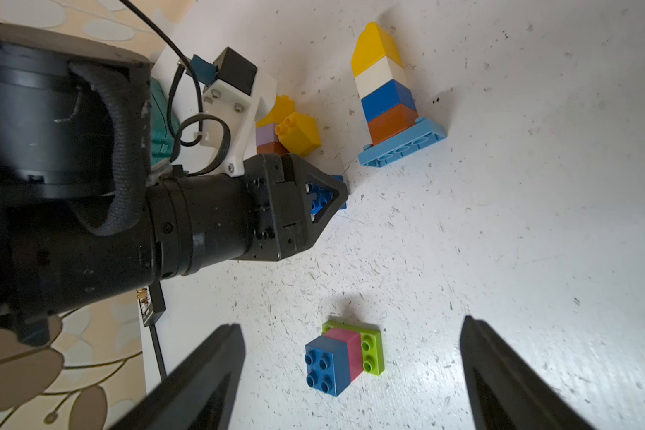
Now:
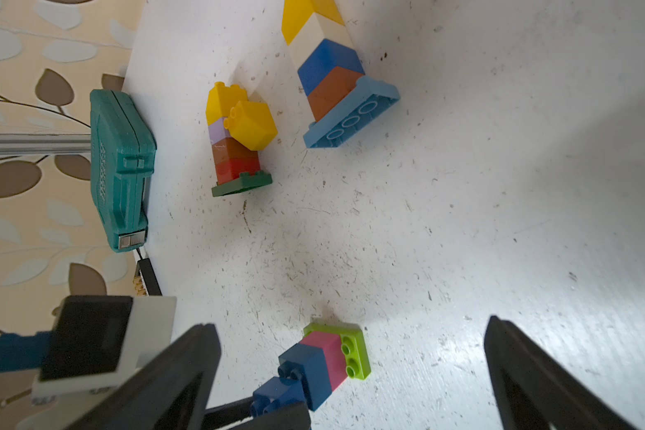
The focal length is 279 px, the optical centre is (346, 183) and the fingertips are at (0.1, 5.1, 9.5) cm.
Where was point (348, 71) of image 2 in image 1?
[407, 108]
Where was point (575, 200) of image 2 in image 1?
[585, 242]
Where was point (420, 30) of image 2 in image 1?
[471, 87]
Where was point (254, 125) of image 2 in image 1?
[304, 136]
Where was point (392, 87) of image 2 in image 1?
[442, 128]
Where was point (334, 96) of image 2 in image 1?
[394, 127]
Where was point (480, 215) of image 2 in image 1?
[505, 243]
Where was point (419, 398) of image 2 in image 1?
[429, 396]
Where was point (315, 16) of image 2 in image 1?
[385, 59]
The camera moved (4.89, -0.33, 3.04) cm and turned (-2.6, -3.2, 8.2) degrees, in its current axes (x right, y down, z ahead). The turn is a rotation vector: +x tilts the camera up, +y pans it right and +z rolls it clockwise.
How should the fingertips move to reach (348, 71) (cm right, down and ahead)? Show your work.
Match in image 1: (407, 108)
Lens distortion: small
Without the rotation = (407, 108) rotated by (2.6, 3.2, -8.2) degrees = (412, 84)
Disparity in x = 412 - 348 = 64 px
Pixels from centre = 412 - 346 = 66 px
Depth = (focal length × move right - pixels from centre × move ahead) / disparity = (279 × 4.89 - 66 × 3.04) / 64 = (1364.31 - 200.64) / 64 = 1163.67 / 64 = 18.2 cm
Right of the camera ≈ 0.2 cm
Down from the camera ≈ -6.8 cm
From the fingertips = (right, down, depth) - fingertips = (0.2, -6.8, 18.2) - (0.1, 5.1, 9.5) = (0.1, -11.9, 8.7) cm
Between the fingers? no
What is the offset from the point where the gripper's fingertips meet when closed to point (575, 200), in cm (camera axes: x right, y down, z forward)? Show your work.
Match in image 1: (585, 242)
Lens distortion: small
Without the rotation = (585, 242) rotated by (2.6, 3.2, -8.2) degrees = (617, 194)
Disparity in x = 617 - 575 = 42 px
Pixels from centre = 617 - 346 = 271 px
Depth = (focal length × move right - pixels from centre × move ahead) / disparity = (279 × 4.89 - 271 × 3.04) / 42 = (1364.31 - 823.84) / 42 = 540.47 / 42 = 12.9 cm
Right of the camera = (x - centre x) × depth / focal length = (575 - 346) × 12.9 / 279 = 10.6 cm
Down from the camera = (y - centre y) × depth / focal length = (200 - 183) × 12.9 / 279 = 0.8 cm
From the fingertips = (right, down, depth) - fingertips = (10.6, 0.8, 12.9) - (0.1, 5.1, 9.5) = (10.5, -4.3, 3.4) cm
Between the fingers? no
